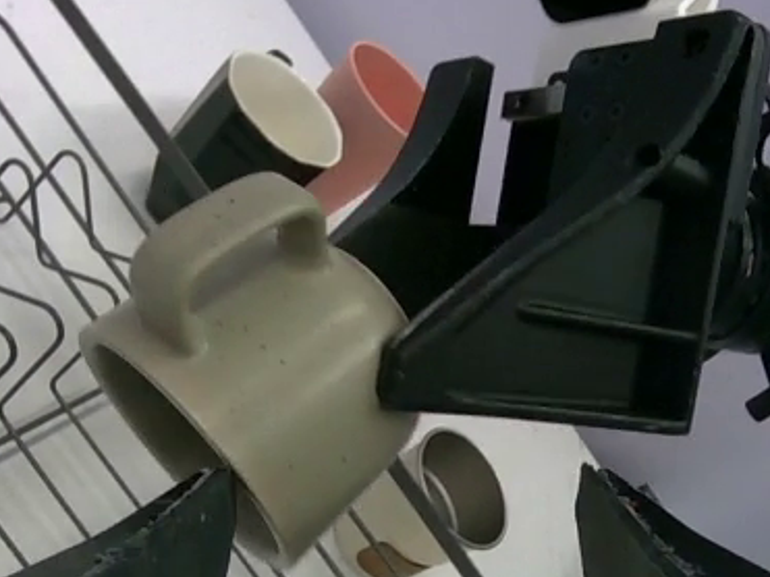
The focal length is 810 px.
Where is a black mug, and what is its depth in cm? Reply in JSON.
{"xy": [256, 121], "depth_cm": 44.4}
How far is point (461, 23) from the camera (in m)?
0.78
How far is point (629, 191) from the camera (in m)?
0.18
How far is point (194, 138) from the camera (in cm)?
47.4
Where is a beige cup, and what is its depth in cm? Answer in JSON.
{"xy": [237, 355], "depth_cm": 14.9}
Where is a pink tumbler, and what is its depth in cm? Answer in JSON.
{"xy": [372, 117], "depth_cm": 53.3}
